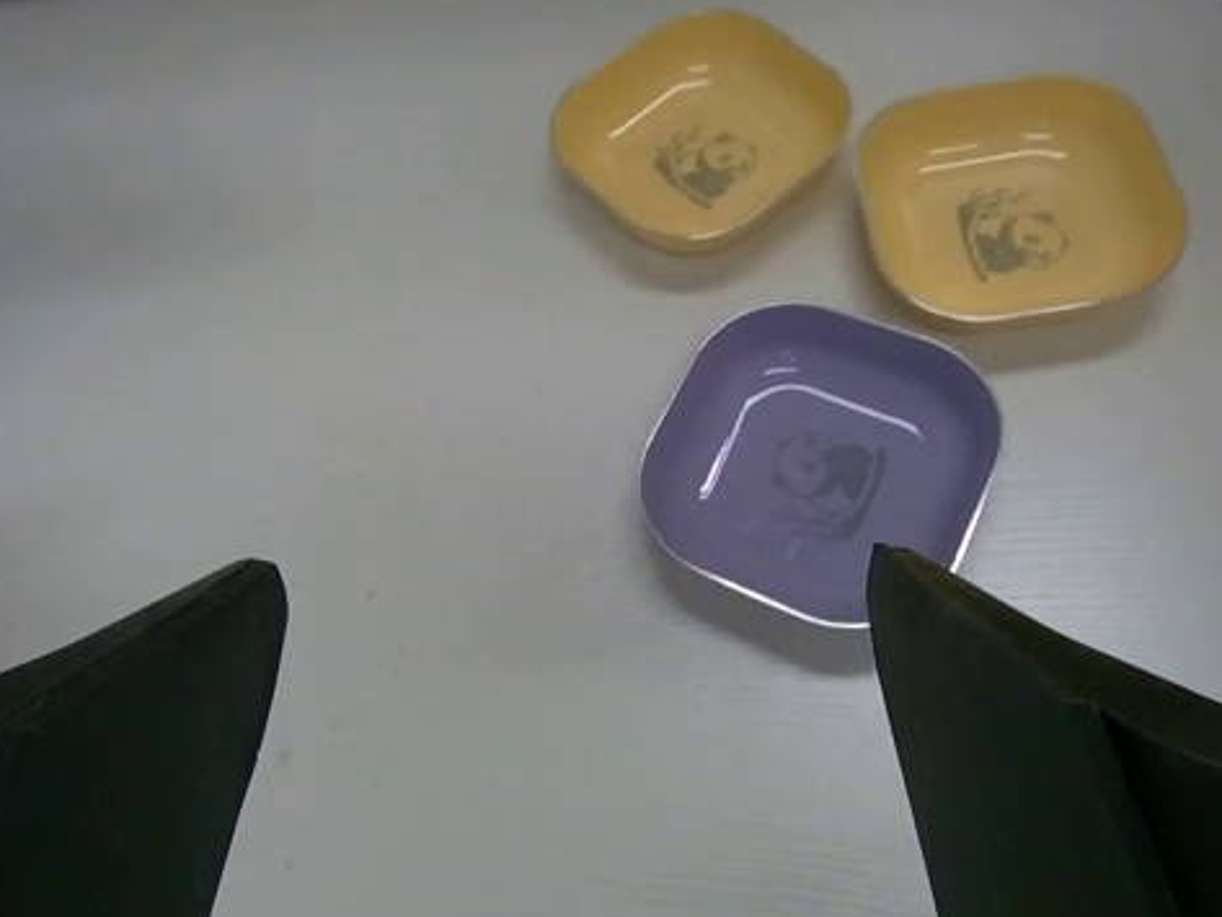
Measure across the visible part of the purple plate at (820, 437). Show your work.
Actual size ≈ 13.8 cm
Opposite edges: (765, 600), (875, 324)
Size in the image = √((875 − 765)² + (600 − 324)²) = 297 px
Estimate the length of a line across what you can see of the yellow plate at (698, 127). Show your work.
Actual size ≈ 13.8 cm
Opposite edges: (608, 204), (793, 43)
Size in the image = √((793 − 608)² + (204 − 43)²) = 245 px
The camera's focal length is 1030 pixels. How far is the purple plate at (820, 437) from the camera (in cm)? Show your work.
Depth = focal length × actual size / size in the image = 1030 × 13.8 / 297 = 47.9 cm
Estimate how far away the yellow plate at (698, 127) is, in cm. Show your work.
Depth = focal length × actual size / size in the image = 1030 × 13.8 / 245 = 58.0 cm
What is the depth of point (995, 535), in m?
0.45
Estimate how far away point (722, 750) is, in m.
0.43
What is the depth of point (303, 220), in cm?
60.6
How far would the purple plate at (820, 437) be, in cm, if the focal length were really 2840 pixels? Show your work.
Depth = focal length × actual size / size in the image = 2840 × 13.8 / 297 = 132.0 cm
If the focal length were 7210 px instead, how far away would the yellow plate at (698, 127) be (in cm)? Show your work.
Depth = focal length × actual size / size in the image = 7210 × 13.8 / 245 = 406.1 cm
